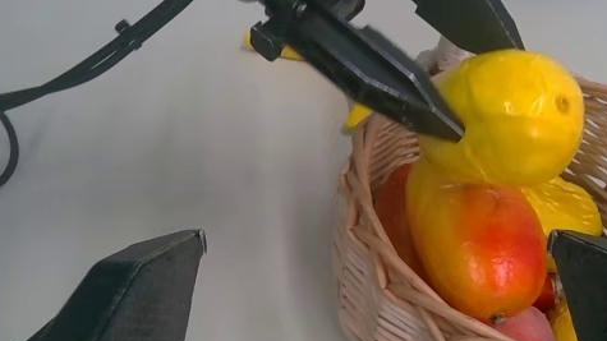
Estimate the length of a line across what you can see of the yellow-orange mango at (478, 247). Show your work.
Actual span ≈ 6.4 cm
Edge pixels: (409, 226), (546, 268)
Apparent span = √((546 - 409)² + (268 - 226)²) = 143 px
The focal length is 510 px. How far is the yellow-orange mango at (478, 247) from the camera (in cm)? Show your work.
Distance from the camera = focal length · actual span / apparent span = 510 · 6.4 / 143 = 22.8 cm
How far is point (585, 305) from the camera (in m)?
0.089
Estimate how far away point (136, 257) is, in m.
0.077
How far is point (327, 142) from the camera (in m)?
0.390
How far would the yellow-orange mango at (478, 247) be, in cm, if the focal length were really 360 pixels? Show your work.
Distance from the camera = focal length · actual span / apparent span = 360 · 6.4 / 143 = 16.1 cm
